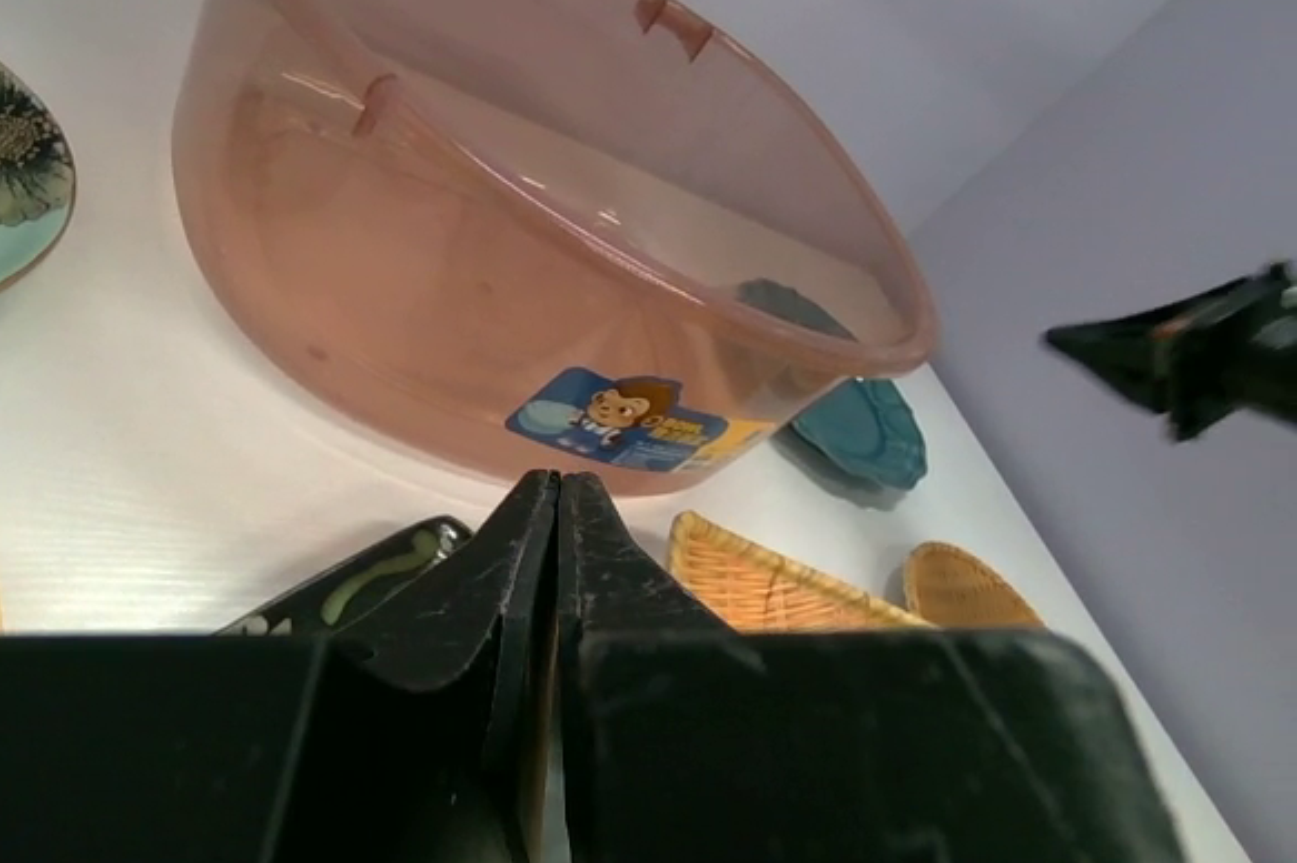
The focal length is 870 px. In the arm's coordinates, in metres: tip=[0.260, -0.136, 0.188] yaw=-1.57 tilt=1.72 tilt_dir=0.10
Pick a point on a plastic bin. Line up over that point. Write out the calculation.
Plastic bin: pixel (488, 183)
Spot straight below the gripper: (209, 851)
Offset right in the picture ~ -0.009 m (measured in the arm's xy plane; from this camera angle, the point appears right of the landing spot)
Offset up in the picture ~ 0.155 m
Picture right, in the arm's axes = (cos(yaw), sin(yaw)) = (cos(-1.57), sin(-1.57)) = (0.001, -1.000)
Picture up, in the arm's axes = (-sin(yaw), cos(yaw)) = (1.000, 0.001)
Move = offset right * picture right + offset up * picture up = -0.009 * (0.001, -1.000) + 0.155 * (1.000, 0.001) = (0.155, 0.009) m
New position = tip + move = (0.260, -0.136) + (0.155, 0.009) = (0.415, -0.127) m
Distance to move = sqrt(0.155**2 + 0.009**2) = 0.155 m
Lined up before the move (within 0.02 m)? 0.155 >= 0.02, so no
